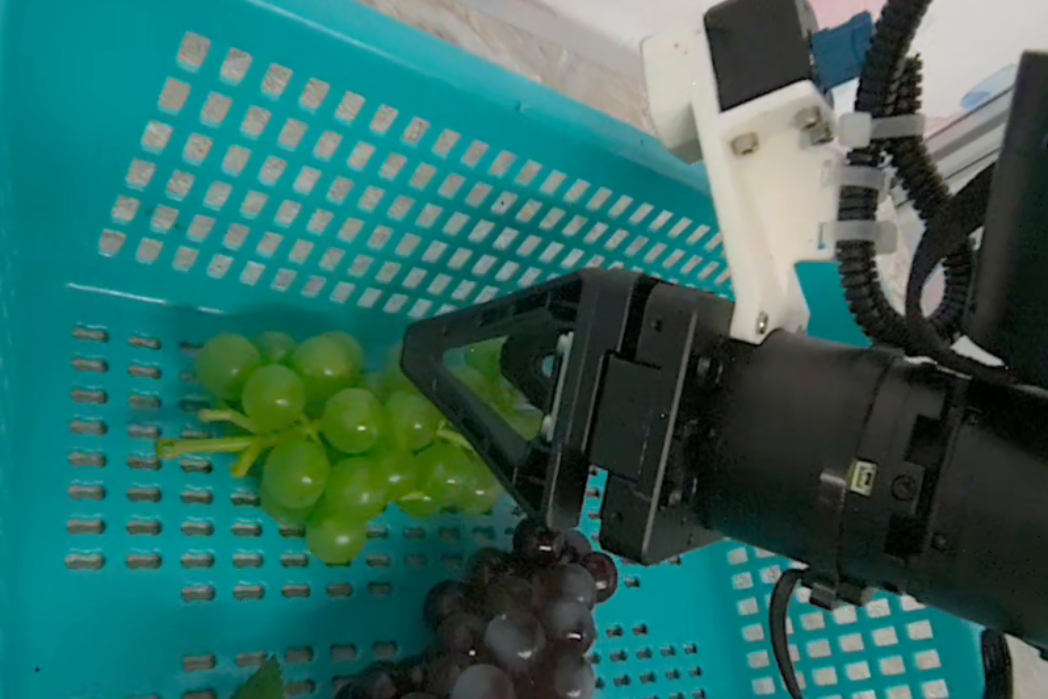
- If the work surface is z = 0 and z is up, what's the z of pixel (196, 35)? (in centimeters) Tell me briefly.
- Its height is 9.1 cm.
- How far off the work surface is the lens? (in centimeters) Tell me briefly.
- It's 26.2 cm up.
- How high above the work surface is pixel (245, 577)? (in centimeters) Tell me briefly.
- Its height is 0.0 cm.
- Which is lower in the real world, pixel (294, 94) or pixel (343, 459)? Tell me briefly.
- Pixel (343, 459) is lower.
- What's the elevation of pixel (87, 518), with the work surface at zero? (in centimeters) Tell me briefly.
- It's 0.0 cm up.
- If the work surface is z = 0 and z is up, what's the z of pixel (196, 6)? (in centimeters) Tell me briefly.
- Its height is 9.8 cm.
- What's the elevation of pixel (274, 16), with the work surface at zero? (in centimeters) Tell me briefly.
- It's 10.2 cm up.
